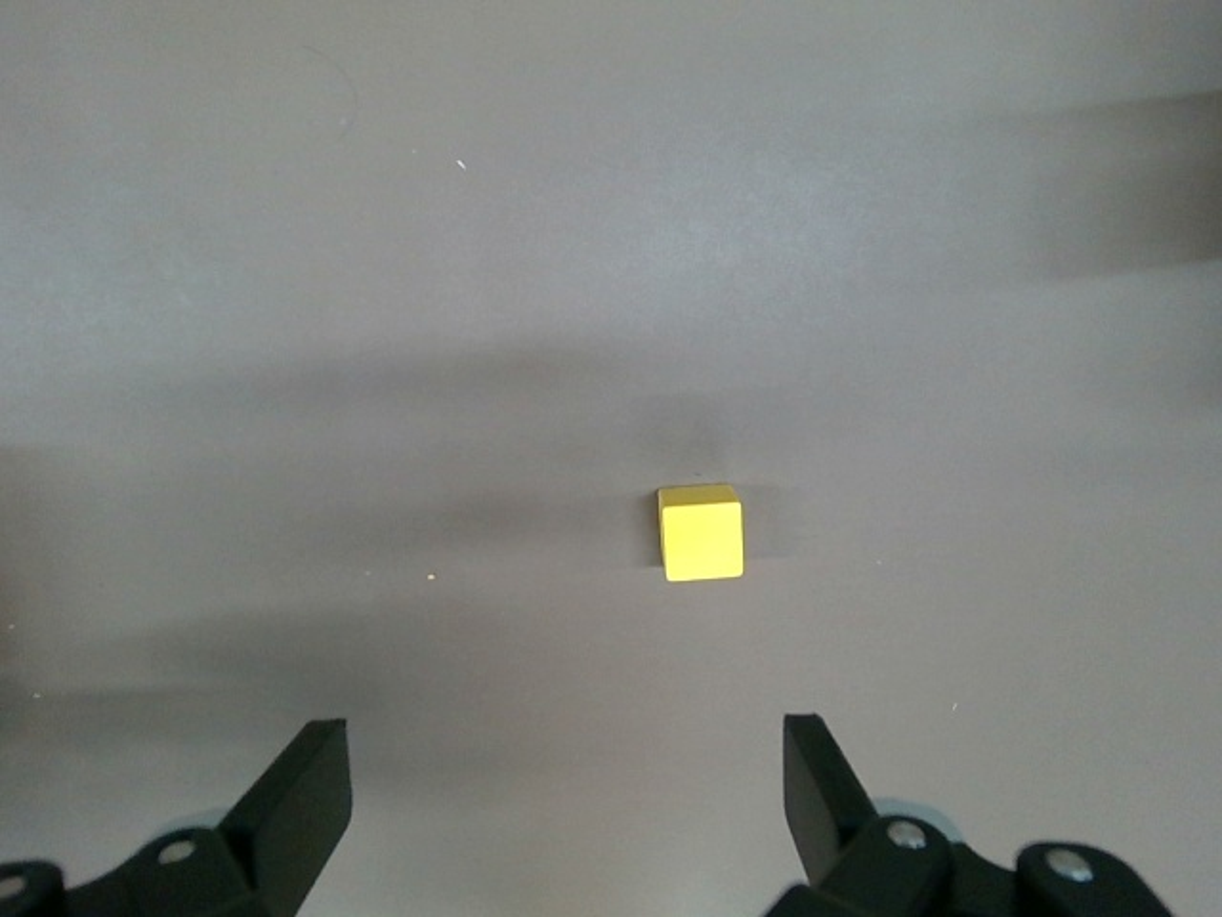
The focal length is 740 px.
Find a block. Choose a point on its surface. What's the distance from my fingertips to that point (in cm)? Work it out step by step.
Where the fingertips would meet: pixel (567, 730), depth: about 16.4 cm
Block: pixel (701, 533), depth: about 46.3 cm
Ahead = object depth - fingertip depth = 46.3 - 16.4 = 29.9 cm
Right of the fingertips: about 6.4 cm
Down from the fingertips: about -1.5 cm
Straight-line distance = sqrt(ahead^2 + right^2 + down^2) = sqrt(29.9^2 + 6.4^2 + (-1.5)^2) = 30.6 cm
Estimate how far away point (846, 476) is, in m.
0.50
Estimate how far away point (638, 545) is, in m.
0.52
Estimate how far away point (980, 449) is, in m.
0.50
